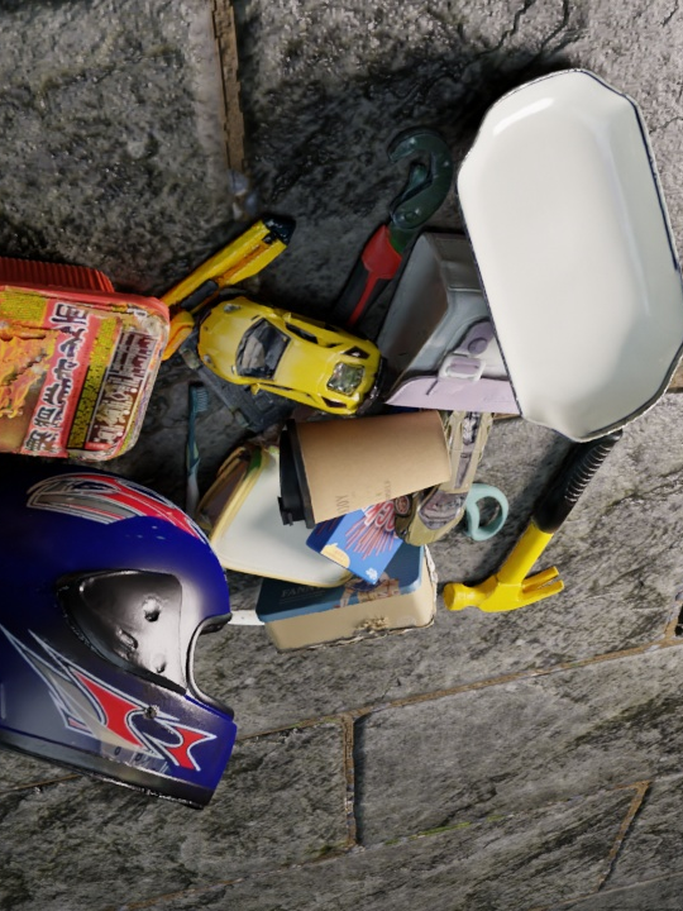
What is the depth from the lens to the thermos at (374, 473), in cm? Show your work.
Edge pixels: (280, 477), (450, 460)
Real span across the line of sight ≈ 14.1 cm
Apparent span = sqrt((450 - 280)^2 + (477 - 460)^2) = 171 px
Focal length ≈ 1160 px
Distance from the camera = focal length * real span / apparent span = 1160 * 14.1 / 171 = 95.6 cm
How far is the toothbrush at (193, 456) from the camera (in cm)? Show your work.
Edge pixels: (198, 383), (190, 513)
Real span across the line of sight ≈ 11.5 cm
Apparent span = sqrt((198 - 190)^2 + (513 - 383)^2) = 130 px
Distance from the camera = focal length * real span / apparent span = 1160 * 11.5 / 130 = 102.6 cm
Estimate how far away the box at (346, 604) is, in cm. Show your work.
Edge pixels: (257, 617), (437, 581)
Real span across the line of sight ≈ 18.1 cm
Apparent span = sqrt((437 - 257)^2 + (617 - 581)^2) = 184 px
Distance from the camera = focal length * real span / apparent span = 1160 * 18.1 / 184 = 114.1 cm
